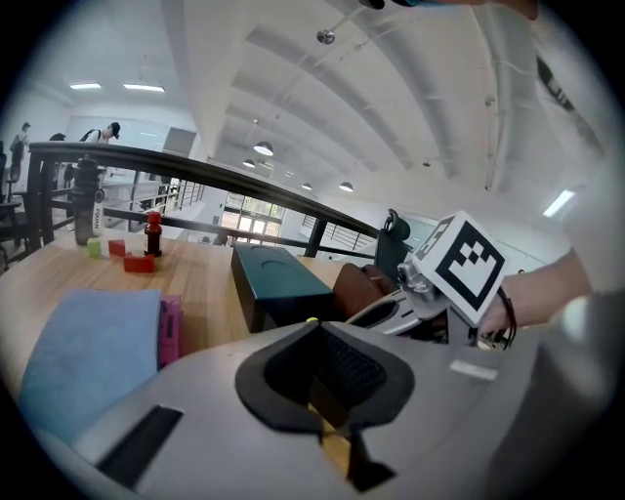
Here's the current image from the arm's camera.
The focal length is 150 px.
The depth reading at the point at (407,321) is 0.11 m.
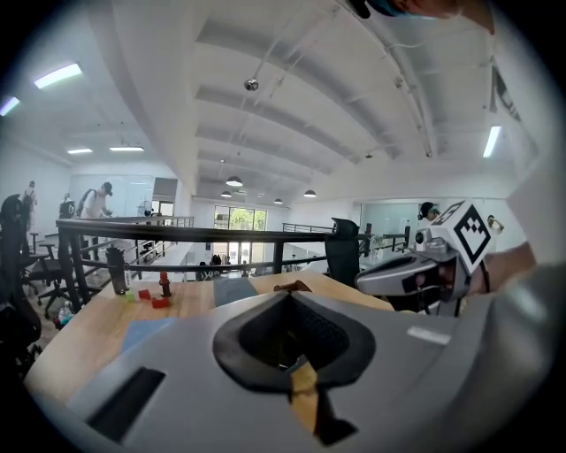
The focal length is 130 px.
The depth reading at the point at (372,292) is 0.14 m.
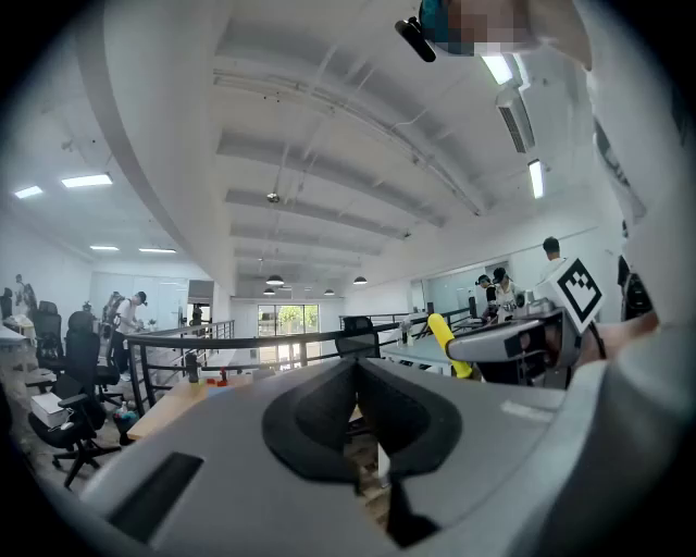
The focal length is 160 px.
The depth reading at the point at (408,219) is 4.78 m.
